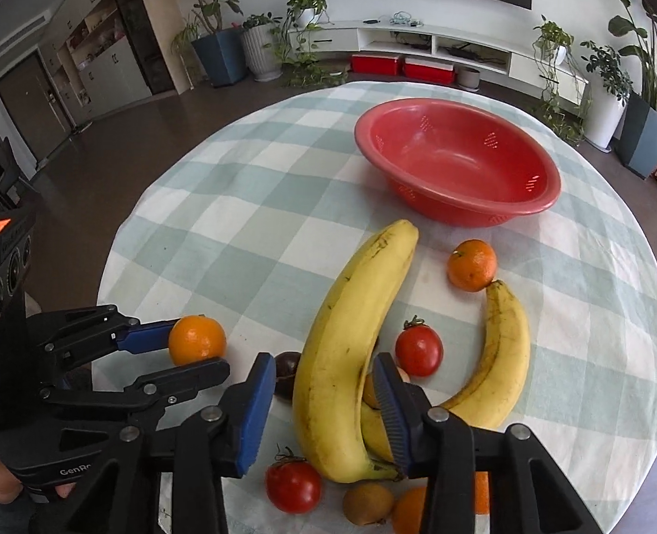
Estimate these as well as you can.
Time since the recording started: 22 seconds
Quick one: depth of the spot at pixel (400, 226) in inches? 6.8
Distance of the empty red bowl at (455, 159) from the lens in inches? 11.3
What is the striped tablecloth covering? The cloth covers a round table, but it is checkered rather than striped.
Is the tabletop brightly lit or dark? Brightly lit
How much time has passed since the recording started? 22 seconds
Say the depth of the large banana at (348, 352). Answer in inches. 4.9
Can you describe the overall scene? Fruit and tomatoes are spread over a table with a plastic bowl, while black gripper parts reach in from the near side. Behind the table is a room with a dark floor, potted plants and a low white cabinet.
